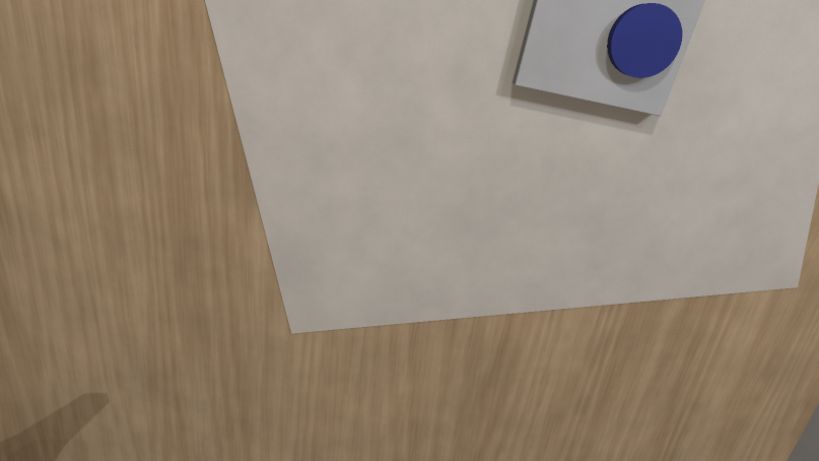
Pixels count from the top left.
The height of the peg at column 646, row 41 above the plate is 0.3 in.
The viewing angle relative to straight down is 23°.
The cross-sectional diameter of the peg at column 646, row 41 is 1.7 in.
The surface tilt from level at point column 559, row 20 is 0°.
